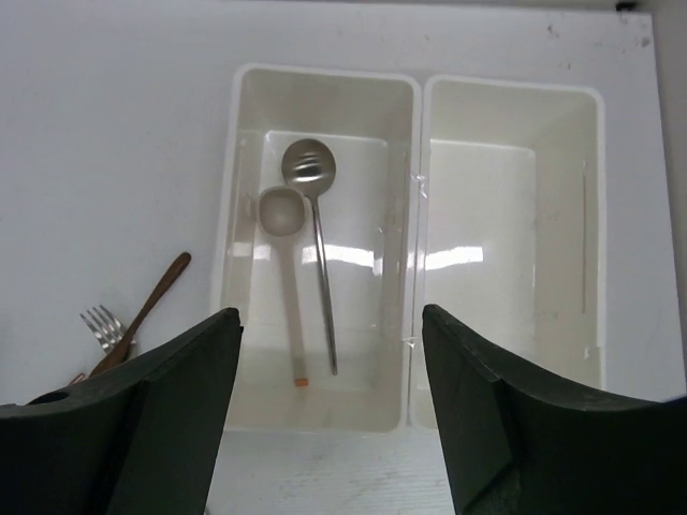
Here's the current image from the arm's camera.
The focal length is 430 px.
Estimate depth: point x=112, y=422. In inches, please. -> About 3 inches.
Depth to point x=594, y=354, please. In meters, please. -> About 0.31 meters.
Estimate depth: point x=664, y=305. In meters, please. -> About 0.41 meters.
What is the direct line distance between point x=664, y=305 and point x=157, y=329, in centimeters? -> About 48 centimeters.
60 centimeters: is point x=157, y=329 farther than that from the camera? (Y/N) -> N.
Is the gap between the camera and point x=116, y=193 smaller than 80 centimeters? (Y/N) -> Y.
